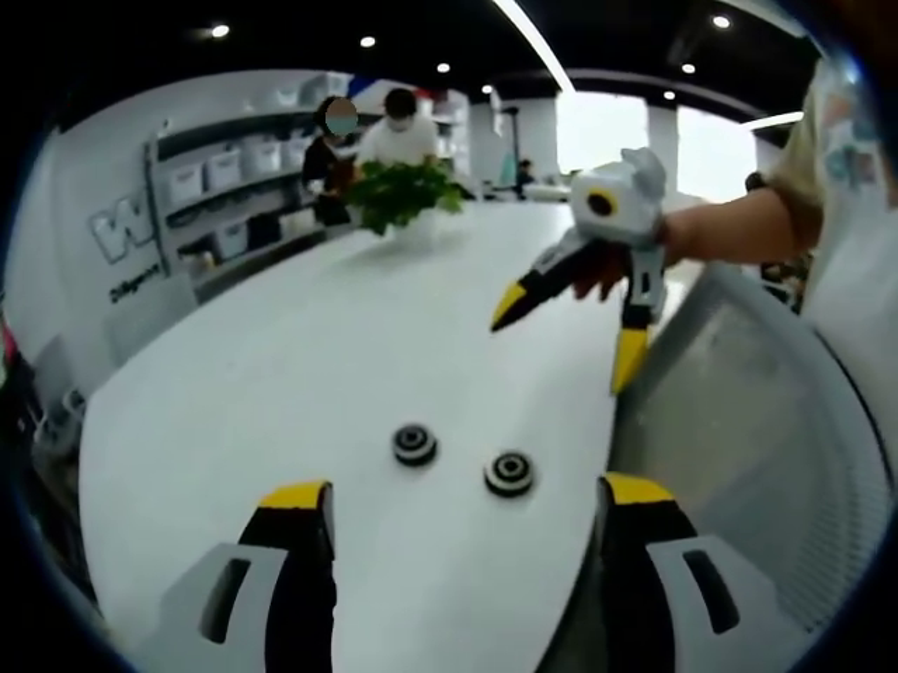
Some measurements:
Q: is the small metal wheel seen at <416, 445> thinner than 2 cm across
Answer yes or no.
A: no
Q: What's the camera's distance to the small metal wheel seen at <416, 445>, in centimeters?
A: The camera is 26.1 cm from the small metal wheel seen at <416, 445>.
